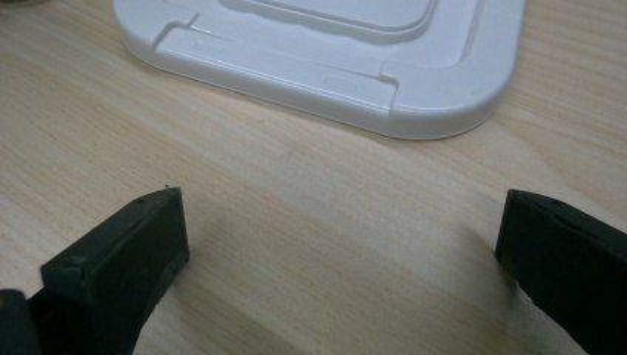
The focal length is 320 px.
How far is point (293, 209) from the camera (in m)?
0.103
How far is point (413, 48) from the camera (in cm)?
12.9
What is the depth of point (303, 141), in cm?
11.5
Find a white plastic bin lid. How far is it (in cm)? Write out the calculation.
Pixel: (395, 67)
Edges: (163, 69), (513, 69)
Size in the image = 513 - 163 = 350 px
Physical size ≈ 13.3 cm
Distance from the camera = focal length × physical size / size in the image = 320 × 13.3 / 350 = 12.2 cm
